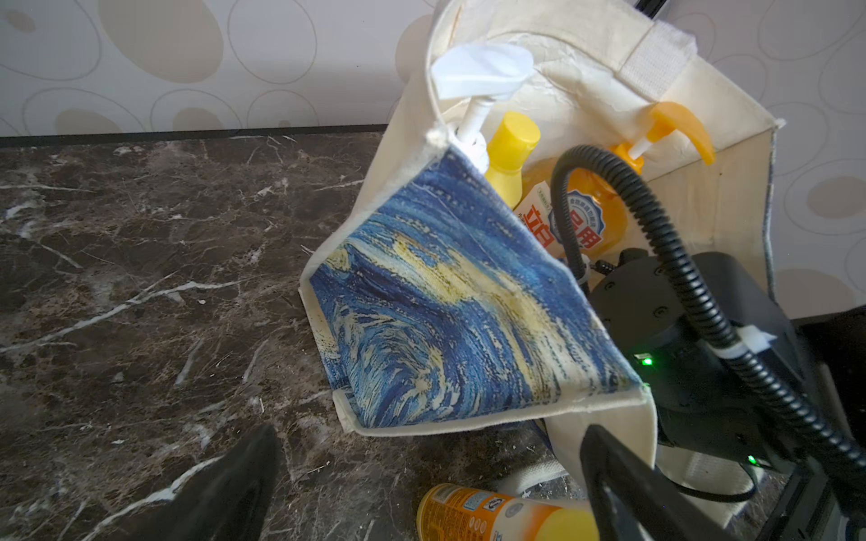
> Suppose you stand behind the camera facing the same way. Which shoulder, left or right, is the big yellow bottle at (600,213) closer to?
Right.
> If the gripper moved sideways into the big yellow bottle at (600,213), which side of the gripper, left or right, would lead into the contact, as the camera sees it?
Right.
